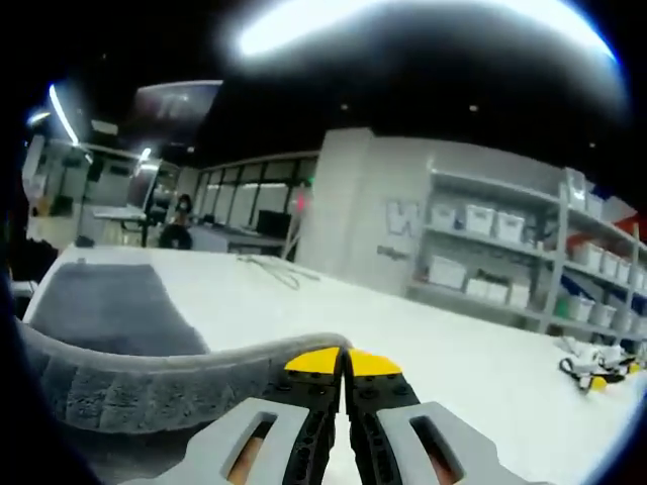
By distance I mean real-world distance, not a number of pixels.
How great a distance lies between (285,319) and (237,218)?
4.812 m

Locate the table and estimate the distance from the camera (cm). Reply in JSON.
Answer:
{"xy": [404, 344], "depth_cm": 43.1}

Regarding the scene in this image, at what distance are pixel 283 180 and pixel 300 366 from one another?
14.251 feet

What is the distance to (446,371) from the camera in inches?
12.58

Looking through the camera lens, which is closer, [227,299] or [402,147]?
[227,299]

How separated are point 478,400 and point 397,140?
304.7cm

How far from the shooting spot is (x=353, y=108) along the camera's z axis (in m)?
2.422

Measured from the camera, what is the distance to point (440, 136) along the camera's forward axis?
7.497 ft

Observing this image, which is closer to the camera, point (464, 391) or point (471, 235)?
point (464, 391)

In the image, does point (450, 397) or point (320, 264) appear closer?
point (450, 397)

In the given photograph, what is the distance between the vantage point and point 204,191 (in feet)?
16.111

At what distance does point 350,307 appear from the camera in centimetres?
63.7

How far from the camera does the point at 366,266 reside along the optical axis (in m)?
2.755

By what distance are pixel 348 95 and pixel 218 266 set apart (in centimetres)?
256.8

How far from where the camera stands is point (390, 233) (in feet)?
8.629

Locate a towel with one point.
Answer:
(131, 389)

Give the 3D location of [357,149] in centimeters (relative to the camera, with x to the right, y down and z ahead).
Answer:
(28.2, -141.3, 270.3)

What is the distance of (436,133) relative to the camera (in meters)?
2.288

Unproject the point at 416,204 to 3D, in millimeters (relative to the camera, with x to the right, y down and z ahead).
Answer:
(982, -587, 2496)
